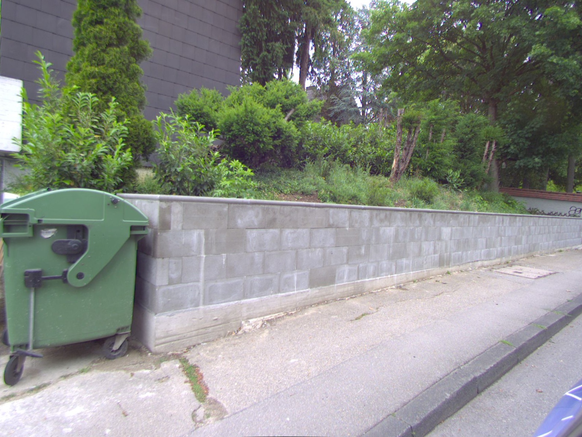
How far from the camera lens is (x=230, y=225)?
12.5 feet

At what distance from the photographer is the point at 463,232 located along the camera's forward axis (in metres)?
7.50

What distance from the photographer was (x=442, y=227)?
271 inches

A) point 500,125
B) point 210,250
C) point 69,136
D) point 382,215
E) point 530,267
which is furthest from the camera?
point 500,125

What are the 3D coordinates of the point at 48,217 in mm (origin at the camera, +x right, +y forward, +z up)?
(-1790, 2643, 8)

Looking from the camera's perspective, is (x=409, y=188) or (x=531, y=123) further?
(x=531, y=123)

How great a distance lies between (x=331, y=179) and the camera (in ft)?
26.9

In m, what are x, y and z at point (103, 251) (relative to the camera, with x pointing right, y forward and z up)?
(-1.52, 2.90, -0.25)

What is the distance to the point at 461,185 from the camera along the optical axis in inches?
529

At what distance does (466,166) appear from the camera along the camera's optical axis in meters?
13.2

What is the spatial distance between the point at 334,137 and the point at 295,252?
21.8ft

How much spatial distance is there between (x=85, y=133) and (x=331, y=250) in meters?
3.38

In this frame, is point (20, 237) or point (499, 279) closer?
point (20, 237)

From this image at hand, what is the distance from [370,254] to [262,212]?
2128 mm

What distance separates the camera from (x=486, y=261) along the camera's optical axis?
27.4 ft

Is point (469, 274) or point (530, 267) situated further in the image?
point (530, 267)

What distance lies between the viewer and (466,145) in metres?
13.3

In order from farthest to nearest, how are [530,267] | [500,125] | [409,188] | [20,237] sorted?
[500,125] → [409,188] → [530,267] → [20,237]

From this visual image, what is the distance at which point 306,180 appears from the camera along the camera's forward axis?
730 cm

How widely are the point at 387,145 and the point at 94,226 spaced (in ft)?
33.9

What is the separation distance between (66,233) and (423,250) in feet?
18.1

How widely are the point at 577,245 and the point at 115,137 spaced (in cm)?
1666

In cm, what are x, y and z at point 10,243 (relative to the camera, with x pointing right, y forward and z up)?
(-203, 260, -17)
